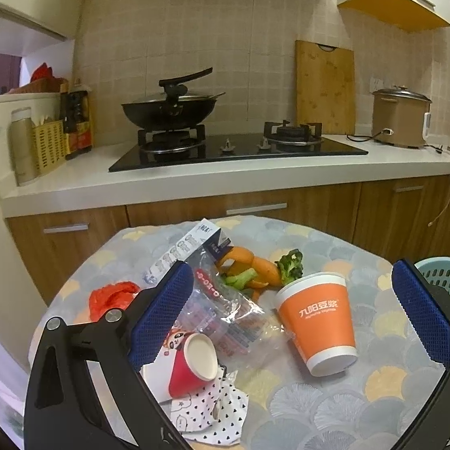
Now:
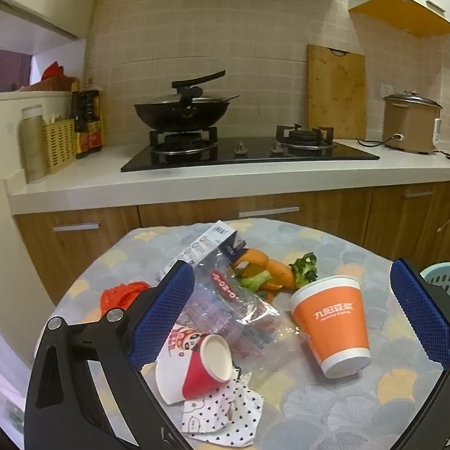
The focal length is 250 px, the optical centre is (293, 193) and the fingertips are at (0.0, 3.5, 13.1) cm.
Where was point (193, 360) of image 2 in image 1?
[177, 359]
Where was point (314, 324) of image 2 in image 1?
[299, 322]
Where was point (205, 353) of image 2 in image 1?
[189, 352]
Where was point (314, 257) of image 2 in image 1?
[299, 253]
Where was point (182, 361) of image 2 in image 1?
[167, 360]
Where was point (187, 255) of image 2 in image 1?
[173, 254]
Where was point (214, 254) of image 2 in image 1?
[198, 252]
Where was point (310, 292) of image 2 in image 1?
[295, 289]
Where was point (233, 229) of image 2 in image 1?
[218, 227]
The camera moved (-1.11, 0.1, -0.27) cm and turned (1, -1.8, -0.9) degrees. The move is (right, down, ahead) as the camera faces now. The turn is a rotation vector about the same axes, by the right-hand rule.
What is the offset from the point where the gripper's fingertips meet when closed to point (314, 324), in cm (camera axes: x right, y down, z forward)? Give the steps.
In image 1: (299, 322)
Lens distortion: too large to triangulate
Estimated depth: about 24.9 cm
Right of the camera: about 2.4 cm
Down from the camera: about 14.6 cm
Offset = (right, down, depth) - fingertips = (2.4, 14.6, 24.9) - (0.0, 3.5, 13.1) = (2.4, 11.1, 11.8) cm
Between the fingers? no
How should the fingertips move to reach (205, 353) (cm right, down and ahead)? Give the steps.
In image 1: (189, 352)
Lens distortion: too large to triangulate
Estimated depth: about 17.6 cm
Right of the camera: about -7.7 cm
Down from the camera: about 14.1 cm
Offset = (right, down, depth) - fingertips = (-7.7, 14.1, 17.6) - (0.0, 3.5, 13.1) = (-7.7, 10.6, 4.5) cm
Between the fingers? no
